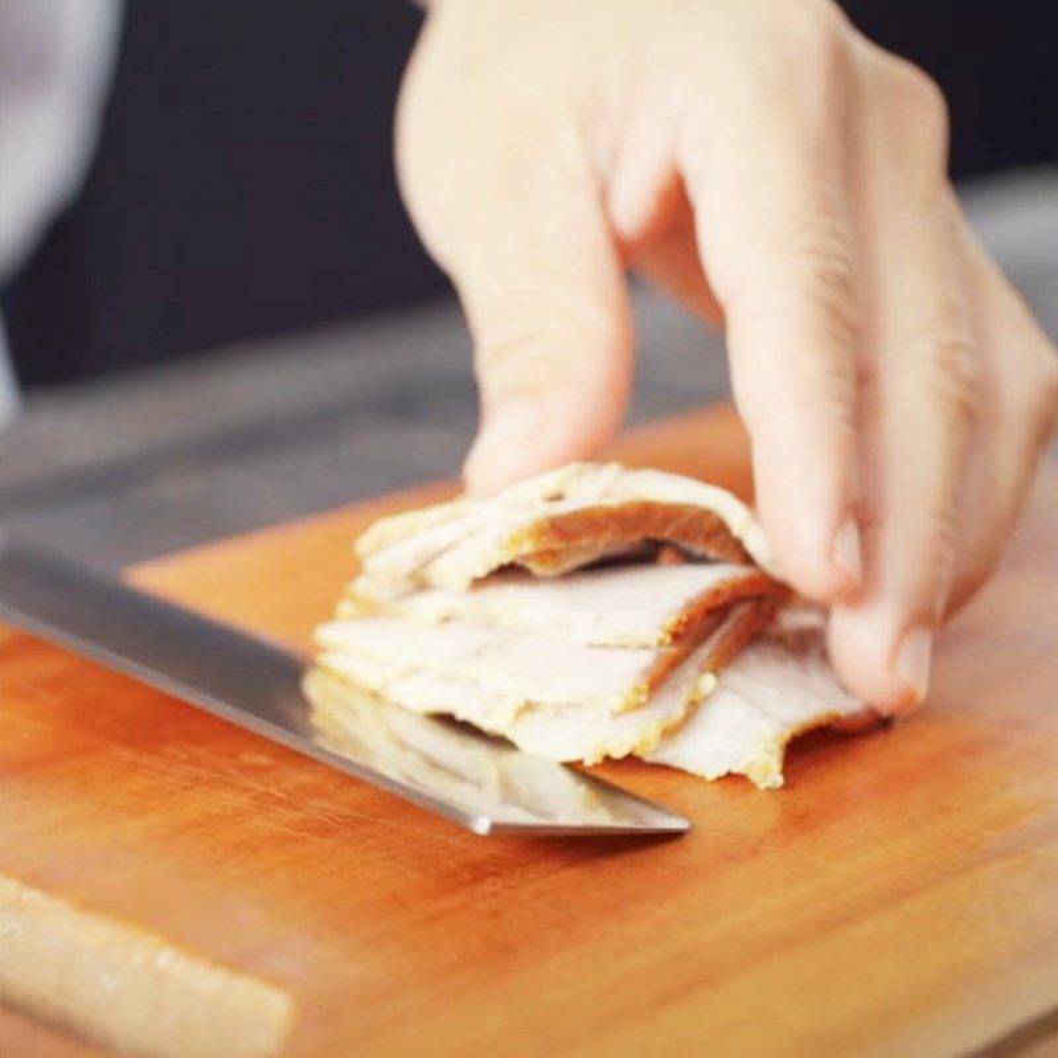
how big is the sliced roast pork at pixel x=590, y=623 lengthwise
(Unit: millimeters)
87 mm
